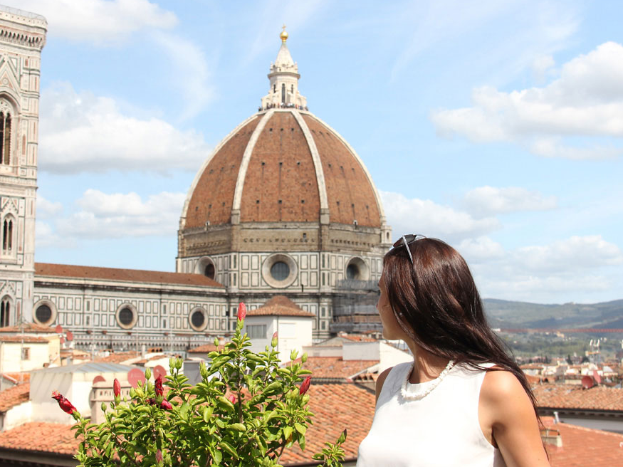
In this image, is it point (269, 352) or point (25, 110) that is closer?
point (269, 352)

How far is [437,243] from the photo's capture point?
260 centimetres

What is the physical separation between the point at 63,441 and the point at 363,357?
63.2 ft

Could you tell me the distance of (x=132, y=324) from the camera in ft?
240

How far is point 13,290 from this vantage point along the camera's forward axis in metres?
63.6

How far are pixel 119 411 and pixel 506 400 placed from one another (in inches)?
78.0

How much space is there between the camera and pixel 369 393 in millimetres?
17850

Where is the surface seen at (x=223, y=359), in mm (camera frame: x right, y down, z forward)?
(-344, 492, 3806)

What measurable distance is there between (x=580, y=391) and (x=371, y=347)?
721cm

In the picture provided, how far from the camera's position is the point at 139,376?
54.6 ft

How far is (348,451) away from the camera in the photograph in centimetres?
1299

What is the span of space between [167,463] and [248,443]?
1.02ft

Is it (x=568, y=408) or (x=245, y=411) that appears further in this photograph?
(x=568, y=408)

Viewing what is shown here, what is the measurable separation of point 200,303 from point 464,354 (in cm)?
7608

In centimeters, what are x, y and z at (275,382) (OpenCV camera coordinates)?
(-14, 59, 385)

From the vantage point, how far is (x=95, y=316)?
70530 millimetres

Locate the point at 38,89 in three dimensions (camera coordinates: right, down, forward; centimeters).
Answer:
(-1856, -978, 6577)

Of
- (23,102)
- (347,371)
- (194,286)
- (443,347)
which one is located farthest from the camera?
(194,286)

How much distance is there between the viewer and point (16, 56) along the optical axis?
213ft

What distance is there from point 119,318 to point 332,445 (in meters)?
70.2

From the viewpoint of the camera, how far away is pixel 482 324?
2583 millimetres

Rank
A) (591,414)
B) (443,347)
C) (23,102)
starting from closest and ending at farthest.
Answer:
1. (443,347)
2. (591,414)
3. (23,102)
